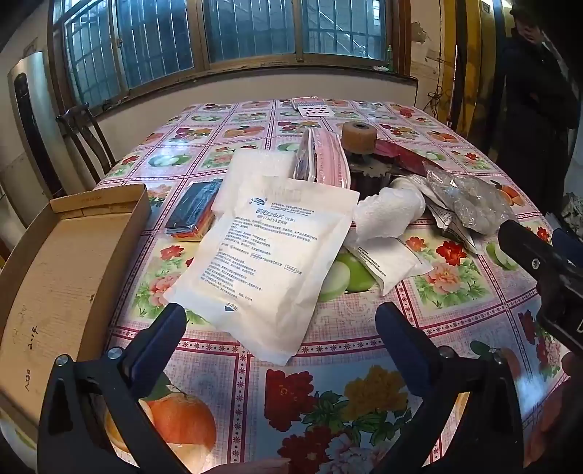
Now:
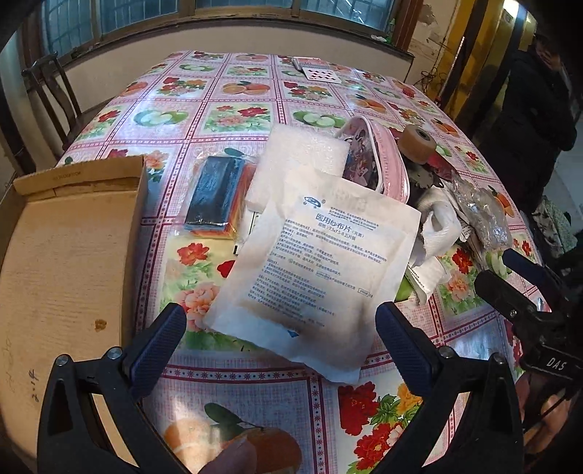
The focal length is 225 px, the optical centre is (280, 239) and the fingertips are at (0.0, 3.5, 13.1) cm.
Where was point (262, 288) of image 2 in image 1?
[209, 271]
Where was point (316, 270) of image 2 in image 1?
[251, 252]
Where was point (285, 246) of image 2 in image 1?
[230, 236]
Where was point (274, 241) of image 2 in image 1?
[224, 234]
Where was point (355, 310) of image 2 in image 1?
[281, 286]
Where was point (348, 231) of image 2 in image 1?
[281, 218]
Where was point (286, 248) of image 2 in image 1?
[230, 237]
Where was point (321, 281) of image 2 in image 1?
[253, 261]
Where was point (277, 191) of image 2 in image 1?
[233, 198]
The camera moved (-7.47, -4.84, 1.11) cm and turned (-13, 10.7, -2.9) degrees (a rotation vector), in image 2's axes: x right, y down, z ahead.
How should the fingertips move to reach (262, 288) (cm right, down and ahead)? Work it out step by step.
Match in image 1: (209, 271)
Lens distortion: small
With the camera's turn undone = (209, 271) rotated by (13, -10.7, 2.9) degrees = (159, 215)
Disparity in x = 159 - 262 = -103 px
Pixels from centre = 159 - 280 = -121 px
Depth = (focal length × move right - pixels from centre × move ahead) / disparity = (225 × (-7.47) - (-121) × 1.11) / (-103) = (-1680.75 - (-134.31)) / (-103) = -1546.44 / (-103) = 15.0 cm
Right of the camera = (x - centre x) × depth / focal length = (262 - 280) × 15.0 / 225 = -1.2 cm
Down from the camera = (y - centre y) × depth / focal length = (288 - 239) × 15.0 / 225 = 3.3 cm
From the fingertips = (right, down, depth) - fingertips = (-1.2, 3.3, 15.0) - (0.0, 3.5, 13.1) = (-1.2, -0.2, 1.9) cm
Between the fingers? no
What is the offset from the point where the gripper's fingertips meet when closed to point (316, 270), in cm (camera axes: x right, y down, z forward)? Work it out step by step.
Match in image 1: (251, 252)
Lens distortion: small
With the camera's turn undone = (251, 252) rotated by (13, -10.7, 2.9) degrees = (206, 197)
Disparity in x = 206 - 316 = -110 px
Pixels from centre = 206 - 280 = -74 px
Depth = (focal length × move right - pixels from centre × move ahead) / disparity = (225 × (-7.47) - (-74) × 1.11) / (-110) = (-1680.75 - (-82.14)) / (-110) = -1598.61 / (-110) = 14.5 cm
Right of the camera = (x - centre x) × depth / focal length = (316 - 280) × 14.5 / 225 = 2.3 cm
Down from the camera = (y - centre y) × depth / focal length = (270 - 239) × 14.5 / 225 = 2.0 cm
From the fingertips = (right, down, depth) - fingertips = (2.3, 2.0, 14.5) - (0.0, 3.5, 13.1) = (2.3, -1.5, 1.4) cm
Between the fingers? no
